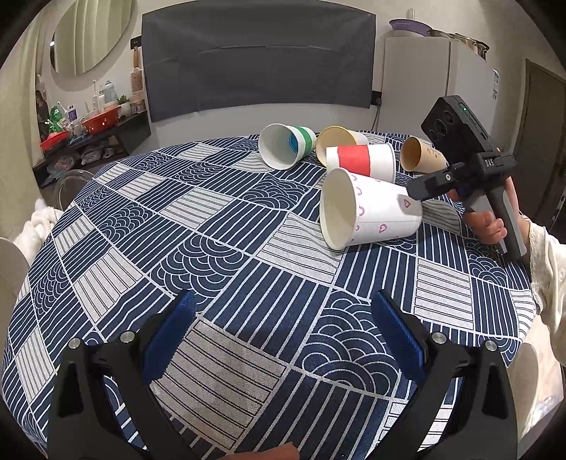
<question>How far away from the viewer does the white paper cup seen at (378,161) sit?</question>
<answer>24.0 centimetres</answer>
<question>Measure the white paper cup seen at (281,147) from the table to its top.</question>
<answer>6.1 centimetres</answer>
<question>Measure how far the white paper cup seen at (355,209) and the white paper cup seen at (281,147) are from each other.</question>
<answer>21.7 centimetres</answer>
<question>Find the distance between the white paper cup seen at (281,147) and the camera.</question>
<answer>33.5 centimetres</answer>
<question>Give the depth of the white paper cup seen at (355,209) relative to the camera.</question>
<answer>16.3 centimetres</answer>
